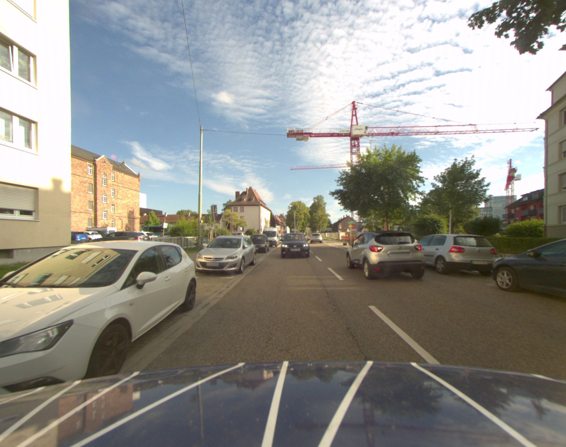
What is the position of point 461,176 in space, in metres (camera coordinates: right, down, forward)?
(10.37, -2.68, 14.44)

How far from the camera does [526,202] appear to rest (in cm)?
6574

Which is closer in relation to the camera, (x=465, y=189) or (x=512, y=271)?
(x=512, y=271)

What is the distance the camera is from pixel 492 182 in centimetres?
1500

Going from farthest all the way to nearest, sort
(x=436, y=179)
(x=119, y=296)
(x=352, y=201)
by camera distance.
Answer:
(x=352, y=201) → (x=436, y=179) → (x=119, y=296)

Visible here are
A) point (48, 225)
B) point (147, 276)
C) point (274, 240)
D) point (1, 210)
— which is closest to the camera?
point (147, 276)

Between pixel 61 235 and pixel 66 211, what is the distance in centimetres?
118

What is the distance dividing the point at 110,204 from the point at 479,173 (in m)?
68.7

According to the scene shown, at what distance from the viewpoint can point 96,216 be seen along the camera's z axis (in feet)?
184

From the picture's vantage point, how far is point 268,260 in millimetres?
15689

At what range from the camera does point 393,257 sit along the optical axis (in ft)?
20.9

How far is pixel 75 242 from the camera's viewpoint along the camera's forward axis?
13.6m

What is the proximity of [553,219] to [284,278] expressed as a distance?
30.7 meters

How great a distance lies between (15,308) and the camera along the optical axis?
2542 millimetres

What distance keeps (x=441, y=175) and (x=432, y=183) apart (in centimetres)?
69

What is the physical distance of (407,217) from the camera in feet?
85.5

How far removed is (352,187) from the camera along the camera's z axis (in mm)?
24883

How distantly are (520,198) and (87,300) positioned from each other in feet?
319

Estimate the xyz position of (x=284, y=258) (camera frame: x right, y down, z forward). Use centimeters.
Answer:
(11, 231, 1603)

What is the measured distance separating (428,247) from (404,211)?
19.8 m

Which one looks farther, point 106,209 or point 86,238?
point 106,209

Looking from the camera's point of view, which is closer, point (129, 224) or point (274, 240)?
point (274, 240)

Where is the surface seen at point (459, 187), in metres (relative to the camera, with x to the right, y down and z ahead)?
(10.67, -2.17, 15.03)
